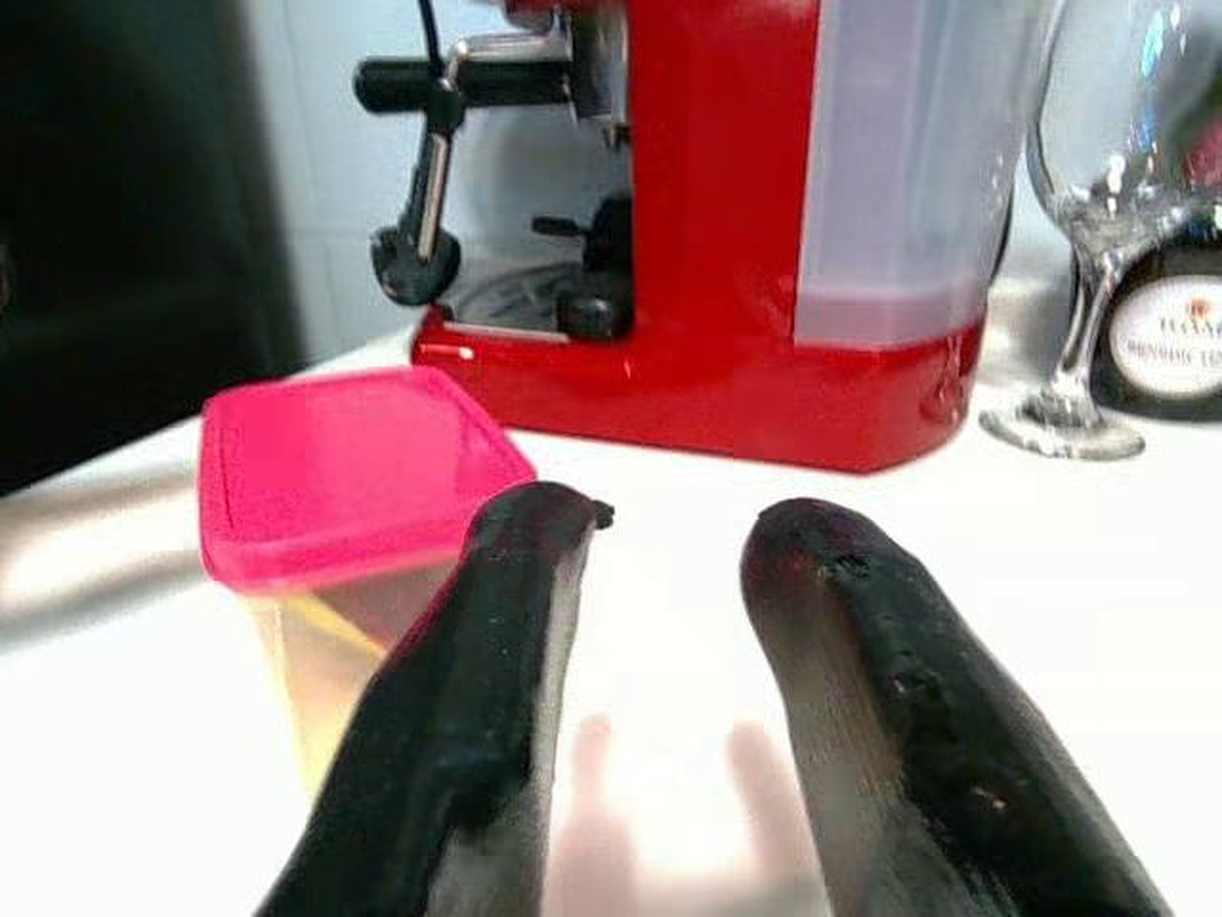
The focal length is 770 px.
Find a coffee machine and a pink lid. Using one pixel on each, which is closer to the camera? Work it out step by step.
Coffee machine: at (774, 304), depth ~ 29.9 cm
Pink lid: at (337, 478), depth ~ 15.9 cm
Depths: 15.9 < 29.9
Closer: pink lid
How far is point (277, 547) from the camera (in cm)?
13.3
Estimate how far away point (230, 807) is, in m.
0.16
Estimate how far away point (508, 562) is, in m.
0.08
